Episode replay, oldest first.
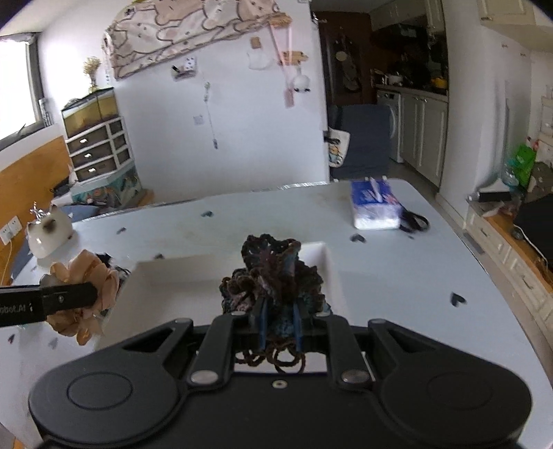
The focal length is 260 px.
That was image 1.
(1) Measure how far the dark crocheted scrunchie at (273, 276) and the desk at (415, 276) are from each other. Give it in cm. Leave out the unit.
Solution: 31.6
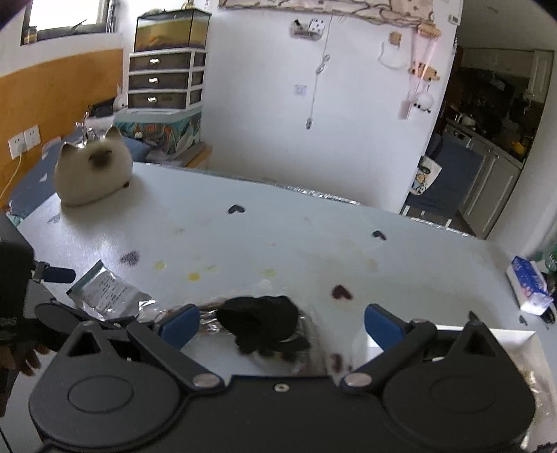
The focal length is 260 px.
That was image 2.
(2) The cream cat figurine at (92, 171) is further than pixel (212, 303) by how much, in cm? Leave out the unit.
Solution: 8.0
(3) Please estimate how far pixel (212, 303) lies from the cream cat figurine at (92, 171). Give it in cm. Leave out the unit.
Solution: 33.8
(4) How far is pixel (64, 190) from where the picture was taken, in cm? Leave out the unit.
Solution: 34.6
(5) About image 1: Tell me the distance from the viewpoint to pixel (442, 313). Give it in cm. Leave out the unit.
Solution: 29.8
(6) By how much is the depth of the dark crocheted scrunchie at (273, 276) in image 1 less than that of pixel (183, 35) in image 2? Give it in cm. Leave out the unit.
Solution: 64.0
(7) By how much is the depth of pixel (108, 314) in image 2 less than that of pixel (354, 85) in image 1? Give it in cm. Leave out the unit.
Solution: 263.4
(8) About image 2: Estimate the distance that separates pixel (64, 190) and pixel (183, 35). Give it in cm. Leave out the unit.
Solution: 87.8
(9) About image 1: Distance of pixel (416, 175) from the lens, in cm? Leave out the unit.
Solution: 235.3
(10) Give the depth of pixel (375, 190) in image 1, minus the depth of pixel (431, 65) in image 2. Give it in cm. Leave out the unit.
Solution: -37.3
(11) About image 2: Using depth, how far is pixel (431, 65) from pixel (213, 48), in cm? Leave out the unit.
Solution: 103.2
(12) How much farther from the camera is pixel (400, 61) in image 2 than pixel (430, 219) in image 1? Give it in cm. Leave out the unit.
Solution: 40.7
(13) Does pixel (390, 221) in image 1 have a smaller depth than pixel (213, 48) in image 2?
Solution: Yes
